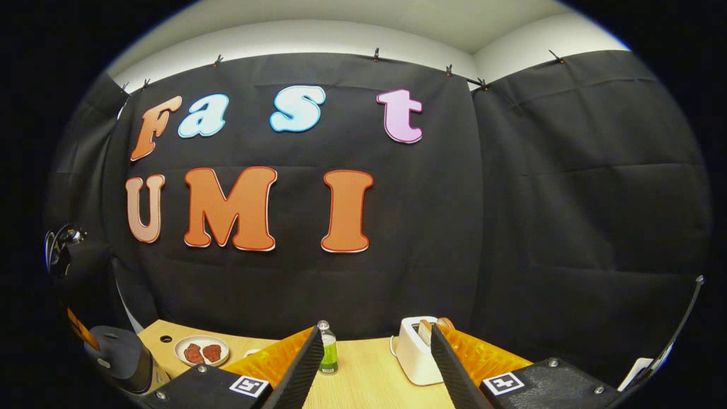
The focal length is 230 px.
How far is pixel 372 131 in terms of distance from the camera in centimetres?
82.3

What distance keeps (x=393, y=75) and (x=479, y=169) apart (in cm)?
63.6

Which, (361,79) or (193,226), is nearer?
(193,226)

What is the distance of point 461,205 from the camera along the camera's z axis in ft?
2.792

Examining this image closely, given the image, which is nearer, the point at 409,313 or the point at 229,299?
the point at 229,299

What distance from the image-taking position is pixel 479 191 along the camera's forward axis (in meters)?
0.879

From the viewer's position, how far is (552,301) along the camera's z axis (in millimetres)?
453

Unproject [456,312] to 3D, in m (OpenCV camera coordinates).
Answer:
(0.391, 0.507, 0.786)

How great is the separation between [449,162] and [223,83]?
3.441ft

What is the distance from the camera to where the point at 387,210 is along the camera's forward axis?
79.1 cm

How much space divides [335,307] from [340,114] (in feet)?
2.648

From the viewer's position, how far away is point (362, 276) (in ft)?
2.446

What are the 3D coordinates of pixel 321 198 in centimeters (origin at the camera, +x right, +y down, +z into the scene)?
(-14.0, -2.3, 75.2)

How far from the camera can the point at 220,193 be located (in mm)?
665

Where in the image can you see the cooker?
(122, 357)

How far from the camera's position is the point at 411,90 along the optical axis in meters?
0.898

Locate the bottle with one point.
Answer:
(327, 350)

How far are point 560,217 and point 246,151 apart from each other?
3.539 feet
